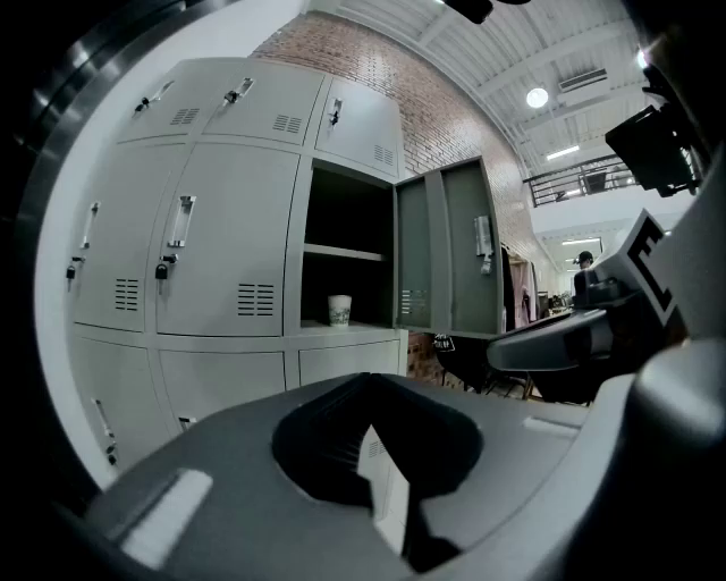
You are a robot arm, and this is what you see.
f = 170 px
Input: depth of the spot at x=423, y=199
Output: 407mm
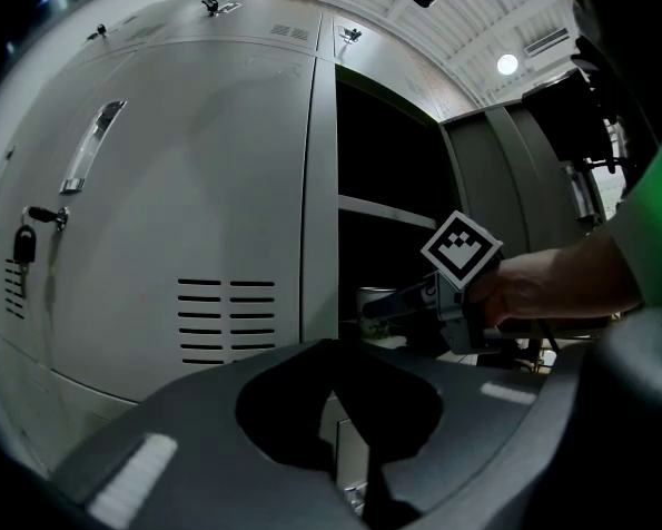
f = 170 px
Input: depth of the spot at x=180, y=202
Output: 83mm
